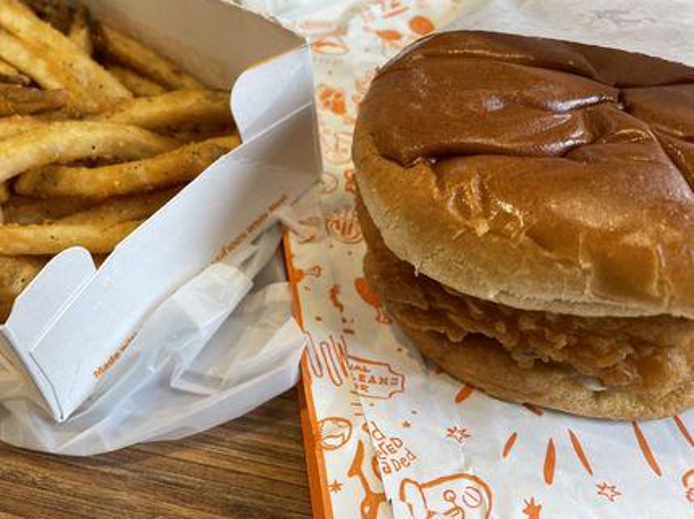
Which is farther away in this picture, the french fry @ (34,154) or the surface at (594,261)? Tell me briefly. That's the french fry @ (34,154).
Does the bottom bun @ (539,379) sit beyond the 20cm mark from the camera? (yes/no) yes
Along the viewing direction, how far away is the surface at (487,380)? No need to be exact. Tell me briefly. 36cm or so.
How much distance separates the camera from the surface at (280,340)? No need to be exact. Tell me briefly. Depth: 39cm.
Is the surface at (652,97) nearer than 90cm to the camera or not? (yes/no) yes
